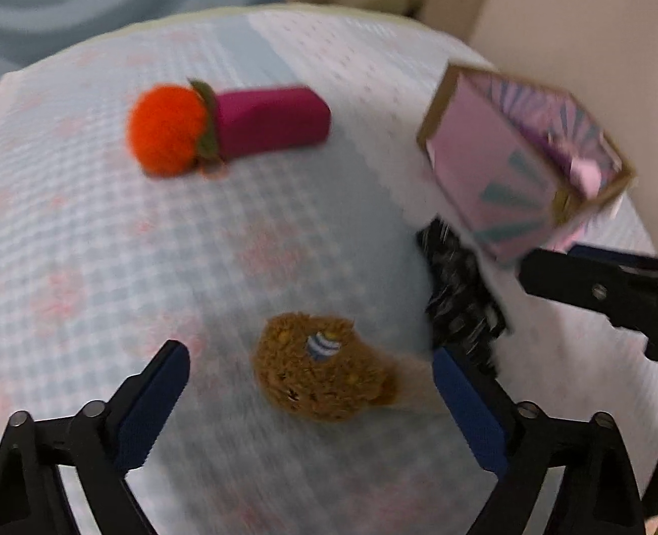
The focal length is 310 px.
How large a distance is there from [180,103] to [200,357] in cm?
18.7

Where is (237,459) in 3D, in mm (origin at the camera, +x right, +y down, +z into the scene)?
(-49, 107, 141)

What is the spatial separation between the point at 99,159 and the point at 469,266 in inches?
13.18

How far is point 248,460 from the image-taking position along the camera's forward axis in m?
0.14

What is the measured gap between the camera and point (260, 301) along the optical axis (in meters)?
0.19

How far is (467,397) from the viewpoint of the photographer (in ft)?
0.27

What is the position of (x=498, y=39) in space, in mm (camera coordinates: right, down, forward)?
(507, -656, 606)

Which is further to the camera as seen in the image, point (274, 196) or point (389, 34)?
point (389, 34)

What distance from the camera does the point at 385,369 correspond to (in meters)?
0.15

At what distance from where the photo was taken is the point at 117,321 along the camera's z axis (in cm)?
16.1

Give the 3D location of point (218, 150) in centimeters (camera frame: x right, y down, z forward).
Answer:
(-8.9, -9.6, 22.7)

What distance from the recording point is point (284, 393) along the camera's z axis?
15.1cm

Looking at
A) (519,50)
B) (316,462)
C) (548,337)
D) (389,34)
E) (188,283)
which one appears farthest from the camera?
(519,50)

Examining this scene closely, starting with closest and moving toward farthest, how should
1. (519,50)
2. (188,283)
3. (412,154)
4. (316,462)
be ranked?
(316,462) → (188,283) → (412,154) → (519,50)

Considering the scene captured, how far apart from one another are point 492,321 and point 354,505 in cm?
15.5

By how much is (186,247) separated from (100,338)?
0.288 ft

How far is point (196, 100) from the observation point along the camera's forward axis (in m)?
0.20

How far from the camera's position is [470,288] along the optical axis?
0.668ft

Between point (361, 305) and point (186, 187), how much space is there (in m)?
0.16

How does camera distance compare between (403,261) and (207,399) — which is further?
(403,261)

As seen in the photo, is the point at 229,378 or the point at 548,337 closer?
the point at 229,378

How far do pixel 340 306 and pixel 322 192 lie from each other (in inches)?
3.91

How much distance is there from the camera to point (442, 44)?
541 millimetres
